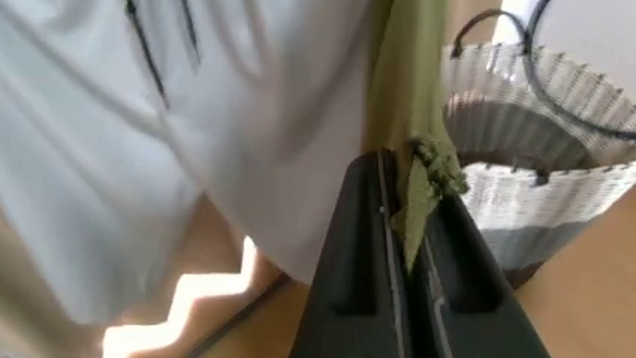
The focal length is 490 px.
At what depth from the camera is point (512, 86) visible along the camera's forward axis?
37.86 inches

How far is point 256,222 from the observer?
677mm

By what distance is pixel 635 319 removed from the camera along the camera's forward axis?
949mm

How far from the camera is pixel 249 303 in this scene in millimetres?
1071

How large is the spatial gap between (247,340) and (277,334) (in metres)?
0.062

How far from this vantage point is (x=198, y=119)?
0.569 metres

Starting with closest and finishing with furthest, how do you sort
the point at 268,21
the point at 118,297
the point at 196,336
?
the point at 268,21
the point at 118,297
the point at 196,336

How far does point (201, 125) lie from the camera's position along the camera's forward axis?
577 mm

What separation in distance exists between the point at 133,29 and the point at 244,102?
0.138m

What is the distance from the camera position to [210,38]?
0.491 m

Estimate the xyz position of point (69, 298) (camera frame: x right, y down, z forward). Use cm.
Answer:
(-36.3, 17.6, 73.2)

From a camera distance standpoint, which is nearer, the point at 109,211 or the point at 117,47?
the point at 117,47

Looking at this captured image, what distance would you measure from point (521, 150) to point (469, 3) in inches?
17.59

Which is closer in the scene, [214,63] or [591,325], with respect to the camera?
[214,63]

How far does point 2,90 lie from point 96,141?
0.105 m

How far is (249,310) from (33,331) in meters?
0.412

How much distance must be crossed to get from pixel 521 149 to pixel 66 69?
86.5 centimetres

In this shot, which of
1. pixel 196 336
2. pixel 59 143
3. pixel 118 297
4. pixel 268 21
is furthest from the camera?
pixel 196 336

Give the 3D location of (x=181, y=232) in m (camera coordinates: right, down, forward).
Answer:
(-0.207, 0.082, 0.756)

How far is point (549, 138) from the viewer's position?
96.2cm

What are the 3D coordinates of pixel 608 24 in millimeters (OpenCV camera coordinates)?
(721, -385, 1150)

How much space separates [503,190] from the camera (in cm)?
70.8

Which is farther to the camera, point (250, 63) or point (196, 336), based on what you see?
point (196, 336)
